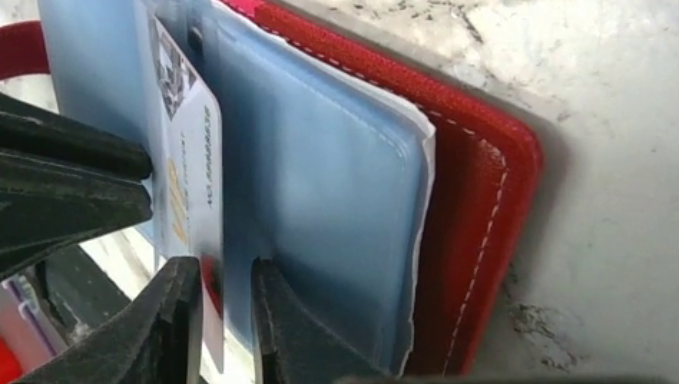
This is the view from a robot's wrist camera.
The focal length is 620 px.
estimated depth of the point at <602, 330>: 9.5 cm
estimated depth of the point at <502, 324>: 10.8 cm
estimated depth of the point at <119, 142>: 16.6 cm
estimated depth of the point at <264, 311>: 10.9 cm
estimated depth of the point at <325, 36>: 10.7 cm
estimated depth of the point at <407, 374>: 12.1 cm
